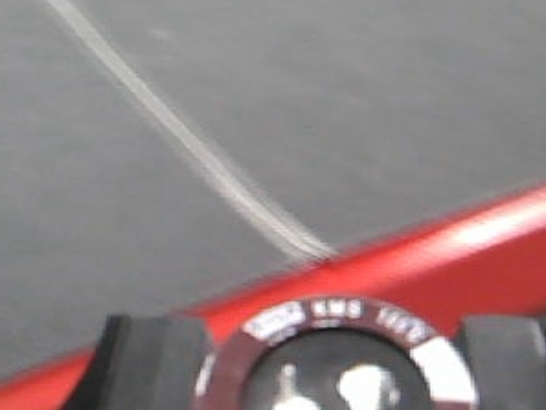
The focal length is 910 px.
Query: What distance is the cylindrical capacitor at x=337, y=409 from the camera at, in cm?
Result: 9.5 cm
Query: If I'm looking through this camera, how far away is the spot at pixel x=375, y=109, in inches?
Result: 32.2 in
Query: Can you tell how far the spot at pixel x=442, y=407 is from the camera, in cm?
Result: 9.4 cm
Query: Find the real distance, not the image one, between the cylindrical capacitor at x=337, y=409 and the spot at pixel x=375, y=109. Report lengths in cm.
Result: 73.7 cm
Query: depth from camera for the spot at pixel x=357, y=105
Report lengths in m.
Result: 0.827 m
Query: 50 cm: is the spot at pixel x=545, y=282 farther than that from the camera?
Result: Yes
